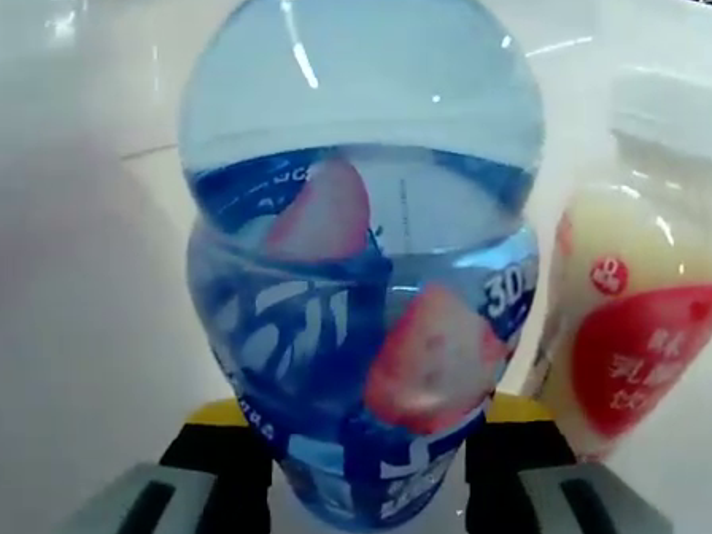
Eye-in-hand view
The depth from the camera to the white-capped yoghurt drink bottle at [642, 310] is 2 inches.
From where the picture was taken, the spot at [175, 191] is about 4 inches away.
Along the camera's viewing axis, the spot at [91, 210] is 3 inches out.
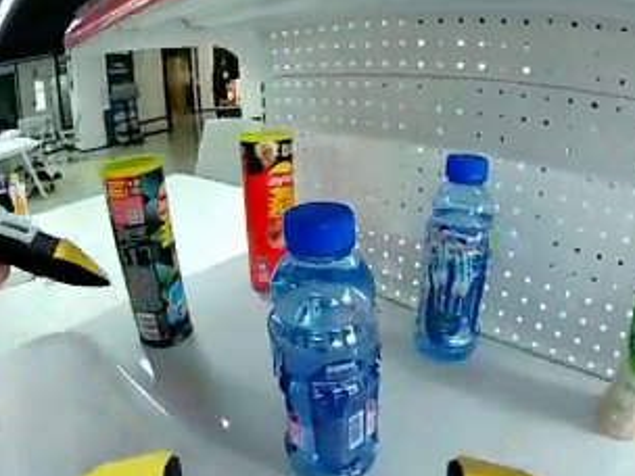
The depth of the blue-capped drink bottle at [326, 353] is 10 inches.
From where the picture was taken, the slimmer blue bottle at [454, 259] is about 15 inches away.
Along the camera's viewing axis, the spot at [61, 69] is 226 inches out.
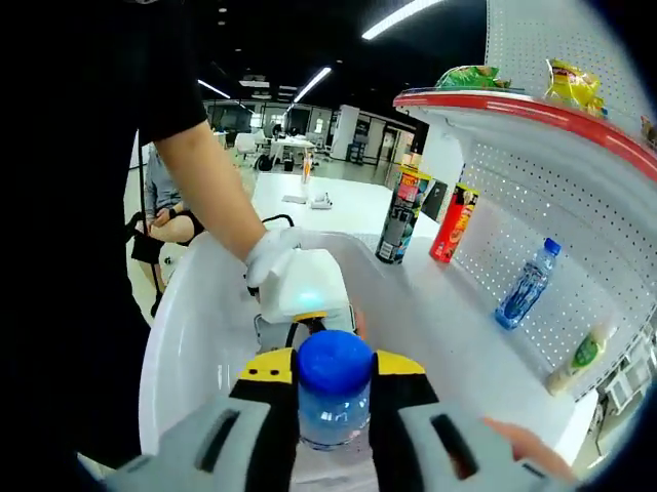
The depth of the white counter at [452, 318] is 14 inches.
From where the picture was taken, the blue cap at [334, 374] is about 4 inches away.
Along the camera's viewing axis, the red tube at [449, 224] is 20 inches out.
